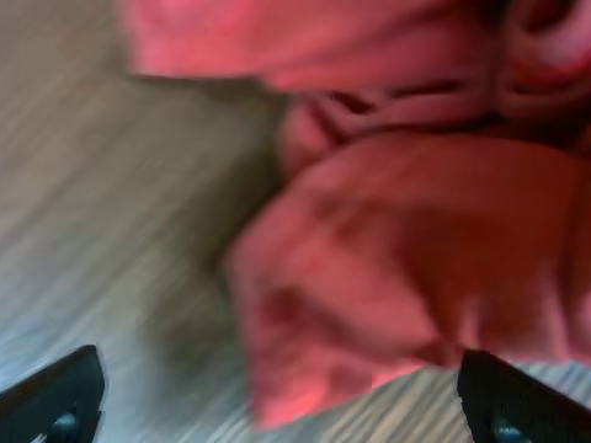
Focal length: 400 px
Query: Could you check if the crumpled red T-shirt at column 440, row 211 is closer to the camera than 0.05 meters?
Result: No.
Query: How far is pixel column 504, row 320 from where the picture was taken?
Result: Roughly 0.096 meters.
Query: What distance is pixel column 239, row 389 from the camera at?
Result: Roughly 0.117 meters.
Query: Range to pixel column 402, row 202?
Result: Roughly 0.107 meters.
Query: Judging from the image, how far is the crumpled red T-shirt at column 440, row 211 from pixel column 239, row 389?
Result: Roughly 0.076 meters.
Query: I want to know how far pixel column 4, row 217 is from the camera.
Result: Roughly 0.109 meters.
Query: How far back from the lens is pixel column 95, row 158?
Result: Roughly 0.113 meters.
